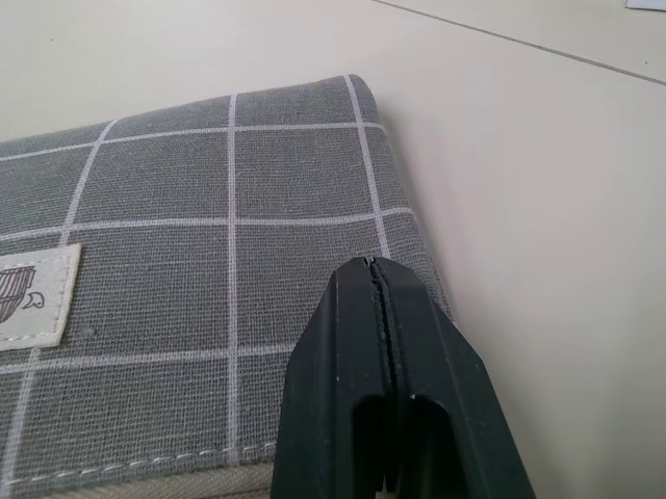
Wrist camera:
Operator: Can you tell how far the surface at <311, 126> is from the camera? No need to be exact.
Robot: Depth: 130 millimetres.
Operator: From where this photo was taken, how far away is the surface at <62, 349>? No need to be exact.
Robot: The surface at <62, 349> sits about 90 millimetres away.
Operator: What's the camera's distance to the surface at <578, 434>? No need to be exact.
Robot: 84 millimetres, roughly.
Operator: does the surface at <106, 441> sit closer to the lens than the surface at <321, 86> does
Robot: yes
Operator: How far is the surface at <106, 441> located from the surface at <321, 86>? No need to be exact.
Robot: It's about 119 millimetres.
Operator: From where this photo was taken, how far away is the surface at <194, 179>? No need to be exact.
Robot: It's roughly 117 millimetres from the lens.
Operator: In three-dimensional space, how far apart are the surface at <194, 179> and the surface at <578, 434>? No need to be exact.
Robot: 112 millimetres
